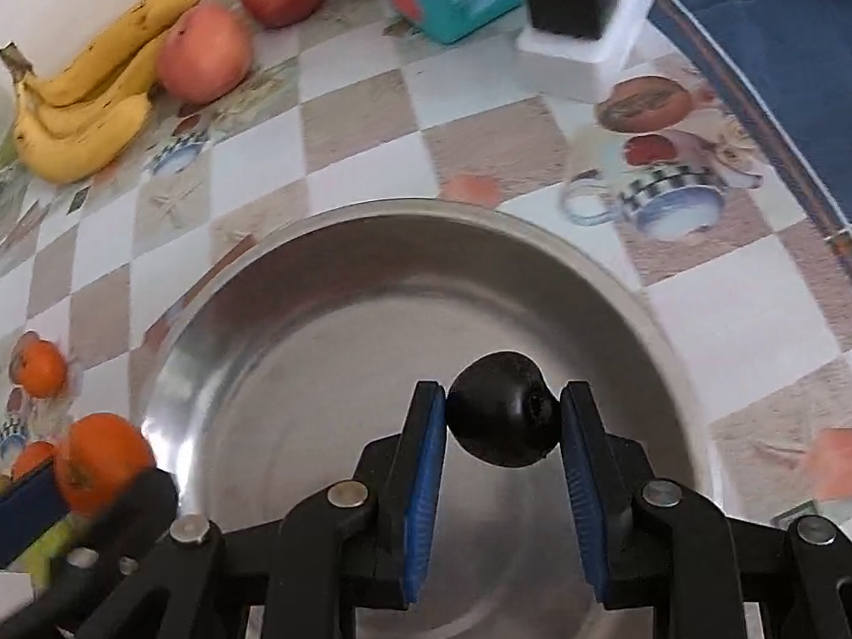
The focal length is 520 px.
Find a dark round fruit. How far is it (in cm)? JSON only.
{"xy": [501, 406], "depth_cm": 11.2}
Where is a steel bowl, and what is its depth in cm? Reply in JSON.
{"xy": [299, 360], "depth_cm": 21.4}
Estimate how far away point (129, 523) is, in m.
0.090
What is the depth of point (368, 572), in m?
0.064
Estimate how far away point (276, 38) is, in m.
0.343
